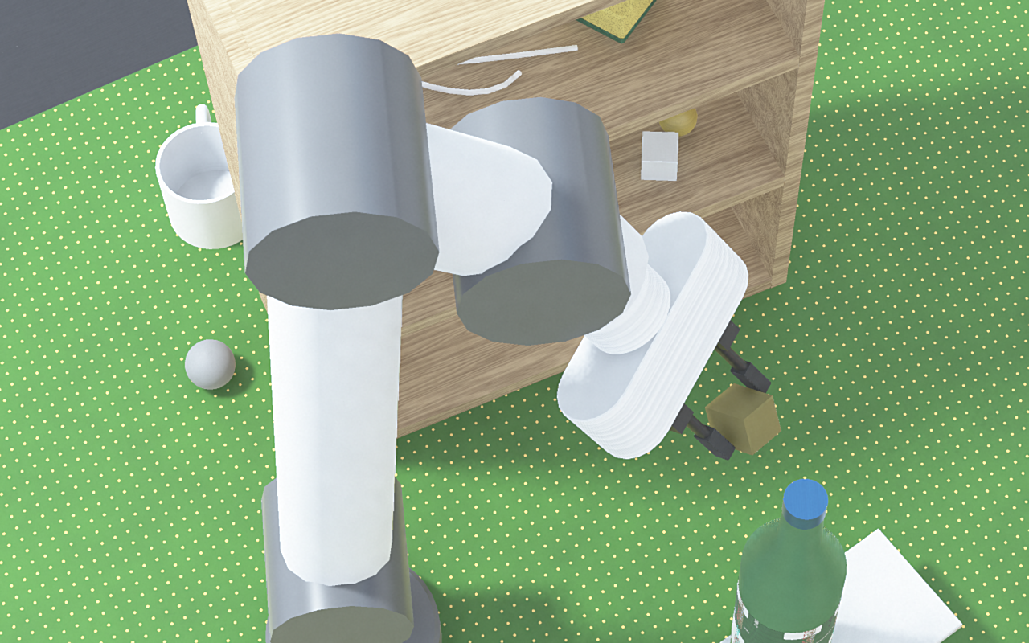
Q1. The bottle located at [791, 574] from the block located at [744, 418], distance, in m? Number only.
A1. 0.12

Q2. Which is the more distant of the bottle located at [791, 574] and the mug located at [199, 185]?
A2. mug

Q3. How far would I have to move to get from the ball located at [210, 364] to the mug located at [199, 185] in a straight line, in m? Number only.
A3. 0.20

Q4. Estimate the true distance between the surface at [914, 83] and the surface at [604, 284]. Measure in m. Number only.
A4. 0.84

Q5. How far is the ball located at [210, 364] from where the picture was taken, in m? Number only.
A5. 2.11

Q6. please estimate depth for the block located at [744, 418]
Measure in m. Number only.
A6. 1.71

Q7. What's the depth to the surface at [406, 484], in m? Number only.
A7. 2.10

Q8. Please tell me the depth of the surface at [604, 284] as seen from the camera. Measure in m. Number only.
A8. 1.52

